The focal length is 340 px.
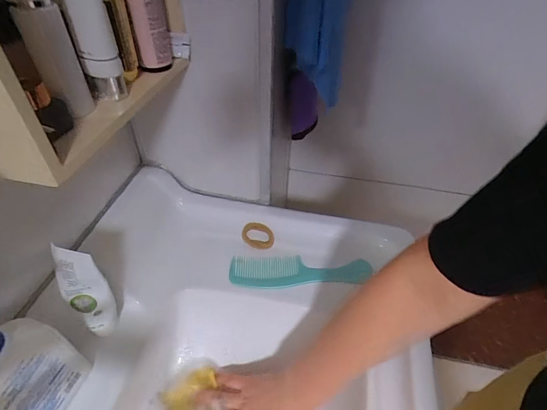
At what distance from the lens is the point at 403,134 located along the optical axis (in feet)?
2.524

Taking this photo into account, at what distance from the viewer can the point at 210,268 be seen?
528mm

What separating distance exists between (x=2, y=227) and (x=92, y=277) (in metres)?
0.111

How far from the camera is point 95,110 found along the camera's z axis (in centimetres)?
31.2

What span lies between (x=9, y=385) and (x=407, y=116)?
78.1cm

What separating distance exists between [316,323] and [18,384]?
336mm

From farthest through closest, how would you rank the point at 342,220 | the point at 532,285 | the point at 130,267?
the point at 342,220 → the point at 130,267 → the point at 532,285

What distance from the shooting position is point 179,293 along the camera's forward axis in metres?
0.492

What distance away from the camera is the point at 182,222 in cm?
55.9

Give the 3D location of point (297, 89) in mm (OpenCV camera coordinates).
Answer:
(38, -186, 538)

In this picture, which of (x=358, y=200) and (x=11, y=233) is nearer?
(x=11, y=233)

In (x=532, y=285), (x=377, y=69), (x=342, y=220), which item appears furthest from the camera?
(x=377, y=69)

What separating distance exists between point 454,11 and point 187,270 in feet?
2.138

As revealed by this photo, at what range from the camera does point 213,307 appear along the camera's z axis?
50.1cm

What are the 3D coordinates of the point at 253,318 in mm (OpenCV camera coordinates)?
(-31, 174, 512)

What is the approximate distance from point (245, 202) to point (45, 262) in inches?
12.00

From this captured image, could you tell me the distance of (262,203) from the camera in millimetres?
591

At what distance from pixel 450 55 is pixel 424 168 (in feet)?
0.837

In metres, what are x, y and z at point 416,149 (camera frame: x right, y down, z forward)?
(0.338, -0.131, 0.794)

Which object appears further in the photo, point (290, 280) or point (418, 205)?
point (418, 205)

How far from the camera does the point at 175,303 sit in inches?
19.12

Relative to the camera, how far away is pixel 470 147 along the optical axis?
2.611 ft

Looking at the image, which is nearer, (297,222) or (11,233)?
(11,233)
